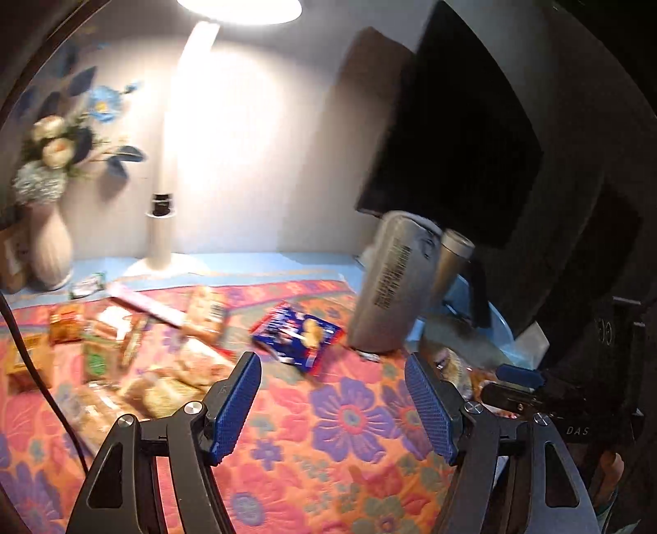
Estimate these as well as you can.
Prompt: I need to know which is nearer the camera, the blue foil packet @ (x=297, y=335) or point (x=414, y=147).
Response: The blue foil packet @ (x=297, y=335).

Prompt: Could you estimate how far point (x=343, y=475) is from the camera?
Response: Approx. 8.4 inches.

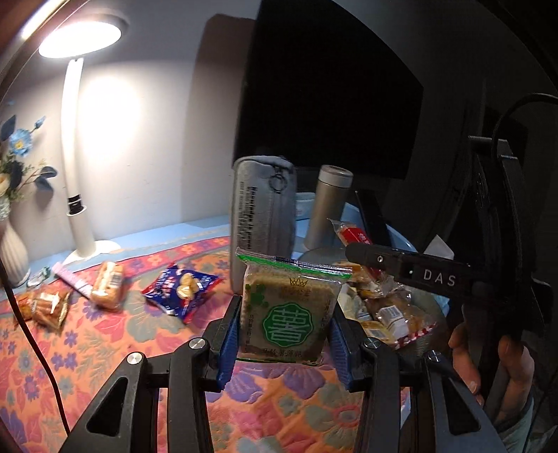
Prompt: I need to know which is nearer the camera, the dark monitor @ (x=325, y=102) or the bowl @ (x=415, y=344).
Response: The bowl.

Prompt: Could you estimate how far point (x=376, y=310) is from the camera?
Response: Approx. 11.8 inches.

